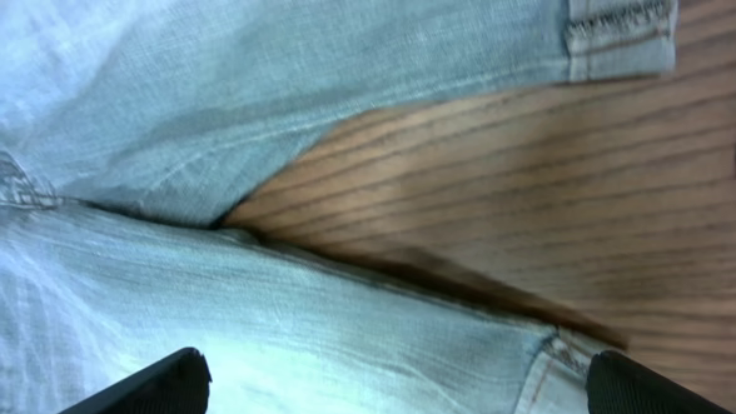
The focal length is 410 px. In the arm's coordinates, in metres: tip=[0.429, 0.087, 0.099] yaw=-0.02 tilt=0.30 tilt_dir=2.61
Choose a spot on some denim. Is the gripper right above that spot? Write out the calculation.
Denim: at (170, 95)
Where the gripper would land: (456, 237)
Gap right in the image: about -0.153 m
Gap up in the image: about 0.065 m
Image right, in the arm's axes = (cos(yaw), sin(yaw)) = (cos(-0.02), sin(-0.02)) = (1.000, -0.020)
Image up, in the arm's axes = (-sin(yaw), cos(yaw)) = (0.020, 1.000)
Move = gap right * image right + gap up * image up = -0.153 * (1.000, -0.020) + 0.065 * (0.020, 1.000) = (-0.152, 0.068) m
Goal = tip + move = (0.429, 0.087) + (-0.152, 0.068) = (0.277, 0.155) m
Length of the move = sqrt((-0.152)^2 + 0.068^2) = 0.167 m
Lined up (within 0.02 m)? 0.167 >= 0.02, so no
